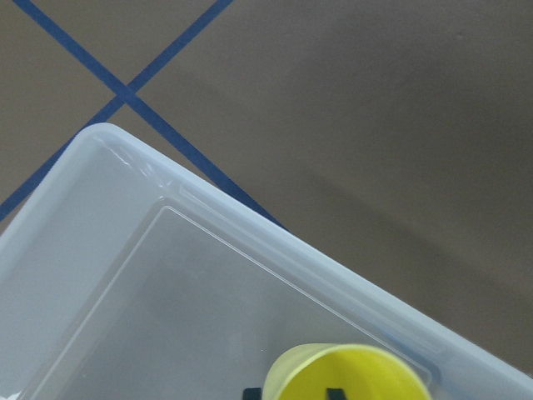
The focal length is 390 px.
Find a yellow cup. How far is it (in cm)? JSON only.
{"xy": [369, 374], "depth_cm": 21.5}
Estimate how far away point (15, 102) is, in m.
0.294
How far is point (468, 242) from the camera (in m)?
0.261
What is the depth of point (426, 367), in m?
0.243
